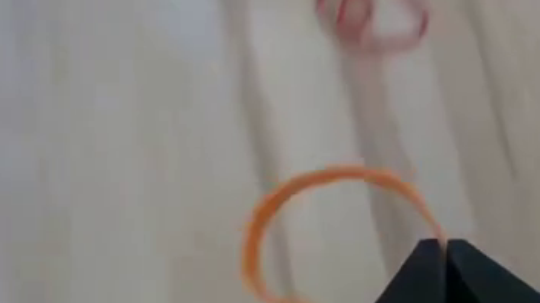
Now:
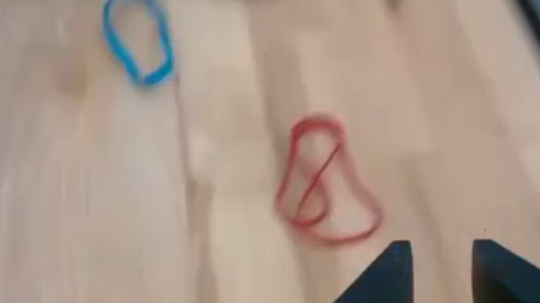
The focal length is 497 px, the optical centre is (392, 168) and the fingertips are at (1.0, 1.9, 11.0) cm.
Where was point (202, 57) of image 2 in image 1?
out of view
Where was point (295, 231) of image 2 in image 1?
[339, 36]
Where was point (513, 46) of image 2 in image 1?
out of view
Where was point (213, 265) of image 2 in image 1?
[258, 82]
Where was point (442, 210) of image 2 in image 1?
[495, 14]
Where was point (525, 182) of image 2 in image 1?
out of view
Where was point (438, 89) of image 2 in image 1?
out of view
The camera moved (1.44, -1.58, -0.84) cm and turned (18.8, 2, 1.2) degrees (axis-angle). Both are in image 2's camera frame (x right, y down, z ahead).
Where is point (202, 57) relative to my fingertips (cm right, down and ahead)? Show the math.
In image 1: out of view, so can't triangulate
Depth ≈ 29.4 cm
Right of the camera = (x − centre x) × depth ÷ focal length = (202 − 392) × 29.4 ÷ 497 = -11.2 cm
Down from the camera = (y − centre y) × depth ÷ focal length = (57 − 168) × 29.4 ÷ 497 = -6.6 cm
Offset = (right, down, depth) − fingertips = (-11.2, -6.6, 29.4) − (1.0, 1.9, 11.0) = (-12.2, -8.5, 18.4) cm
If I closed now, would that point be between the fingertips? no
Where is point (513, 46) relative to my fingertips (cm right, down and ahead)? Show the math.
In image 1: out of view, so can't triangulate
Depth ≈ 33.1 cm
Right of the camera = (x − centre x) × depth ÷ focal length = (513 − 392) × 33.1 ÷ 497 = 8.1 cm
Down from the camera = (y − centre y) × depth ÷ focal length = (46 − 168) × 33.1 ÷ 497 = -8.1 cm
Offset = (right, down, depth) − fingertips = (8.1, -8.1, 33.1) − (1.0, 1.9, 11.0) = (7.1, -10.0, 22.1) cm
If I closed now, would that point be between the fingertips? no
